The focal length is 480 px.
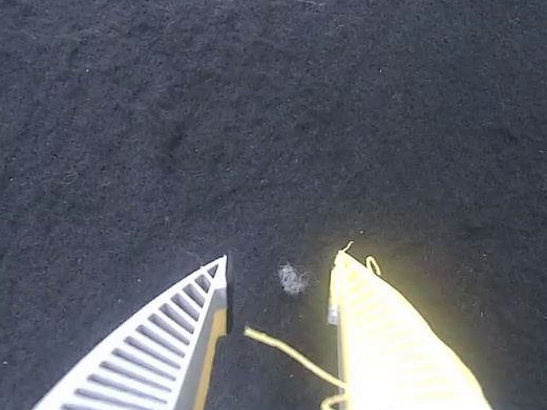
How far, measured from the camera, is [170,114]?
20.2cm

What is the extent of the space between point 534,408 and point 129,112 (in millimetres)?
189

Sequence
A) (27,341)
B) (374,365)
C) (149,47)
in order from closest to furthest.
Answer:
(374,365), (27,341), (149,47)

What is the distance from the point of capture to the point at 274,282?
17.5 centimetres

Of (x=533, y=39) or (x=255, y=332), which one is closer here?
(x=255, y=332)

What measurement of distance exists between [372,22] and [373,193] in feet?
0.310

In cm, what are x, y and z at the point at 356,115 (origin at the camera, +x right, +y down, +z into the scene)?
(3.7, -4.0, 21.0)

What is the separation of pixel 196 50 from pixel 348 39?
0.072m

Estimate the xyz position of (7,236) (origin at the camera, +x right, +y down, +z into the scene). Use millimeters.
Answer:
(-96, 11, 174)

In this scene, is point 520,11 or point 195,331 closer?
point 195,331

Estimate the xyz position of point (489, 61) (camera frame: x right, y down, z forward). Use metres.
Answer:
(0.106, -0.070, 0.232)

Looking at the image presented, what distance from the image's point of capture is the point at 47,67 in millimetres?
205

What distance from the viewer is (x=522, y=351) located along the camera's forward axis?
0.172 meters

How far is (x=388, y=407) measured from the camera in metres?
0.080

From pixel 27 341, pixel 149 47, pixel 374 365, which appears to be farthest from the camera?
pixel 149 47

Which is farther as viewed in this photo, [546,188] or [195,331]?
[546,188]

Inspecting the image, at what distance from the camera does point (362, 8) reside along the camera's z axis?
0.781ft

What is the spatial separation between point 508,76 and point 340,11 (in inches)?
3.44

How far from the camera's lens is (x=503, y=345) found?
17.3 centimetres

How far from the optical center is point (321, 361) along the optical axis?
6.48 inches

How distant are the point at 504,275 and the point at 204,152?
0.128 metres

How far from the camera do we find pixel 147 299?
169 millimetres

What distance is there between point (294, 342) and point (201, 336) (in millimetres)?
70
